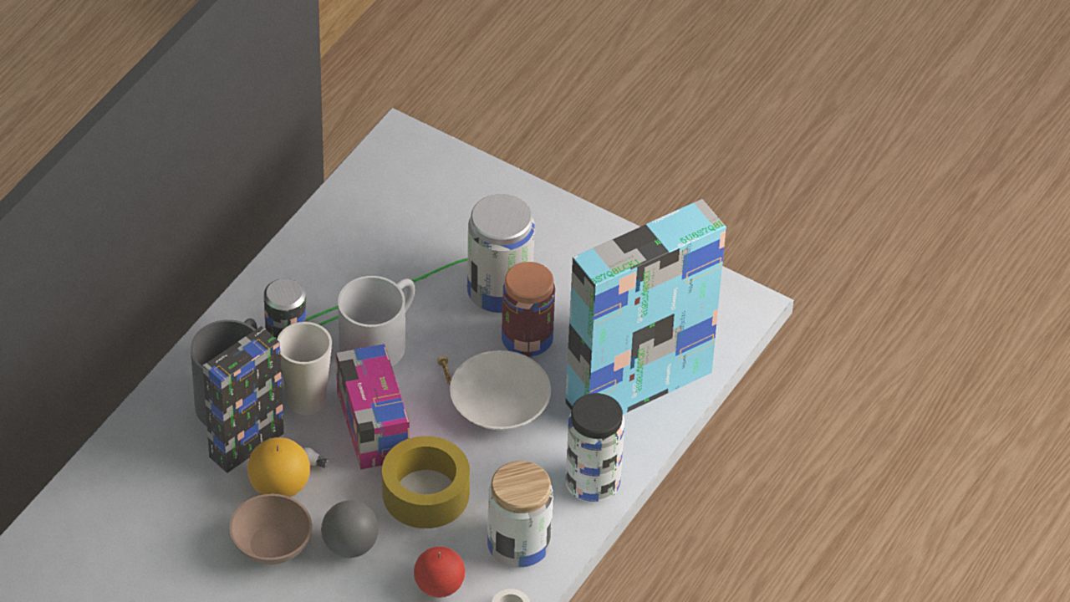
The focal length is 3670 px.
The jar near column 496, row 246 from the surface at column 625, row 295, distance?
0.26 m
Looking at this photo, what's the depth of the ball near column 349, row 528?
4.50 m
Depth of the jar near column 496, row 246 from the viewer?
4.71 m
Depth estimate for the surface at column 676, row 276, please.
4.55 m
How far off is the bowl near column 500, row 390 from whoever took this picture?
4.72 m
